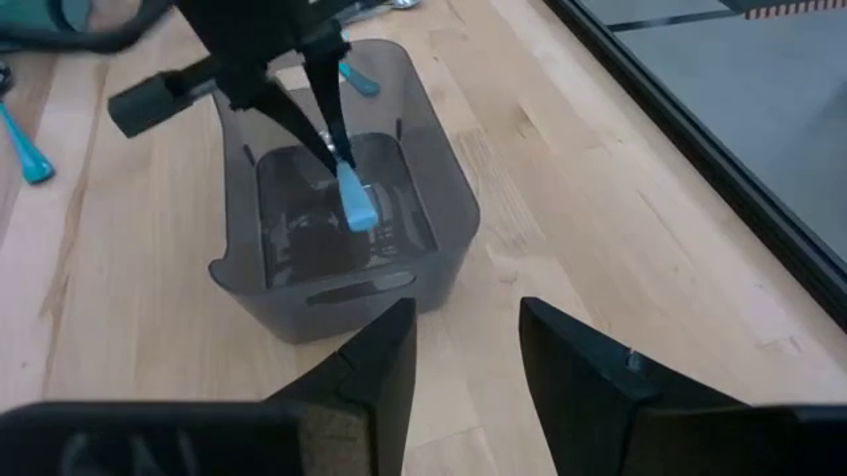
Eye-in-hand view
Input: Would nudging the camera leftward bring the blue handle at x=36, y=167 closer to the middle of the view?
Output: yes
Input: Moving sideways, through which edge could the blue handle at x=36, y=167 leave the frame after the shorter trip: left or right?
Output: left
